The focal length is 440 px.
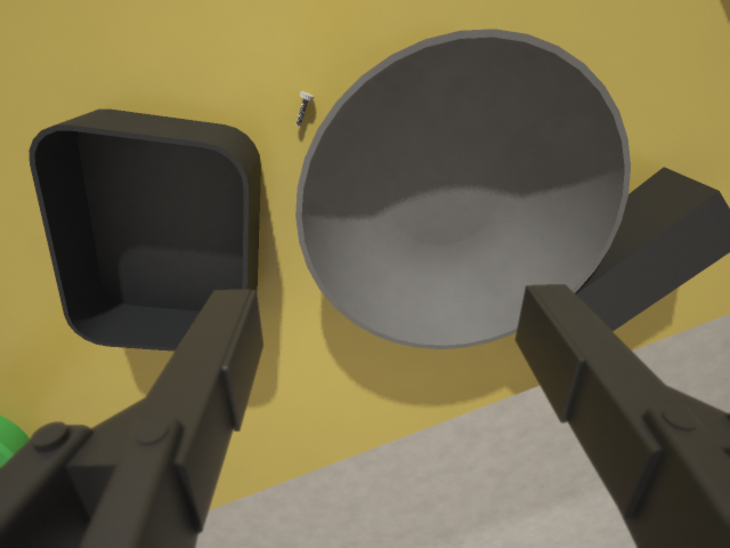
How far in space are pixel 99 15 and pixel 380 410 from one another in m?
0.303

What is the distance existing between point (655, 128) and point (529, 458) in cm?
169.4

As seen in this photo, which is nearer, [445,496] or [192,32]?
[192,32]

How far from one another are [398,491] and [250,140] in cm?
176.6

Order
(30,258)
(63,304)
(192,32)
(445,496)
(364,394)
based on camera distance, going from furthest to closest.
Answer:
(445,496) → (364,394) → (30,258) → (63,304) → (192,32)

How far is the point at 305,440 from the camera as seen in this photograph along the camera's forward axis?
1.177ft

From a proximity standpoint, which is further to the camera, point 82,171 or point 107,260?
point 107,260

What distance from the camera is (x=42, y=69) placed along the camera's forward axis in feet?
0.708

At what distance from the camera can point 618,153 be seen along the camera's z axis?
212mm

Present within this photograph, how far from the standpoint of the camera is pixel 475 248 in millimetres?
275

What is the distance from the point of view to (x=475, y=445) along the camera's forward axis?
161.9cm

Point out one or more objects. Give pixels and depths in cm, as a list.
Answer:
- bolt (303, 106): 22.8 cm
- block (657, 246): 23.7 cm
- tray (146, 222): 25.5 cm
- bowl (461, 186): 25.5 cm

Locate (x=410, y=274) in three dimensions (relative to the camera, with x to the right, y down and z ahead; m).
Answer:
(0.028, 0.000, 0.275)

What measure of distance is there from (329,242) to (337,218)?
0.047 ft

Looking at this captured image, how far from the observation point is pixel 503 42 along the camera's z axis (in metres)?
0.186

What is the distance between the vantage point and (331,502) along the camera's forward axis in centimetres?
173.5

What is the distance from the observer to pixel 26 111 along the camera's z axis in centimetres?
22.5

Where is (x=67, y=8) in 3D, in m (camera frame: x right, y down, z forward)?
(-0.139, -0.124, 0.204)
